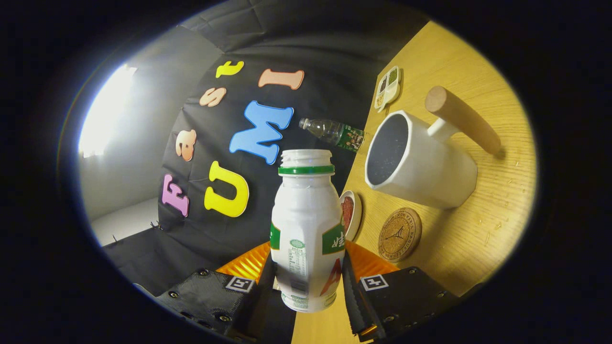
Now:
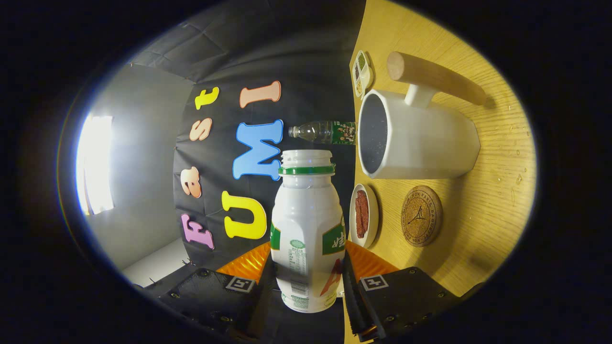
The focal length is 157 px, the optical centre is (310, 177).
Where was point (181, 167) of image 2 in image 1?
[181, 128]
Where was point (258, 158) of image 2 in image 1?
[259, 138]
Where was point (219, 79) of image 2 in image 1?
[248, 54]
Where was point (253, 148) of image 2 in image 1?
[257, 128]
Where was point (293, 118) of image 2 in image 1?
[304, 109]
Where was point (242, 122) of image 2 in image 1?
[254, 100]
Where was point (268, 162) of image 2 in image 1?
[267, 145]
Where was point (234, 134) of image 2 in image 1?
[243, 110]
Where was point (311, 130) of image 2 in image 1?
[322, 127]
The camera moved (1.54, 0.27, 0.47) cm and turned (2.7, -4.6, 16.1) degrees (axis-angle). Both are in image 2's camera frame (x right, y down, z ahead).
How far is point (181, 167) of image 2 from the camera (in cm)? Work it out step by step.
Same point in image 1: (181, 128)
Lens distortion: too large to triangulate
Depth by eye ≈ 89.5 cm
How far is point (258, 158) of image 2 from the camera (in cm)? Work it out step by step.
Same point in image 1: (259, 138)
Lens distortion: too large to triangulate
Depth by eye ≈ 79.8 cm
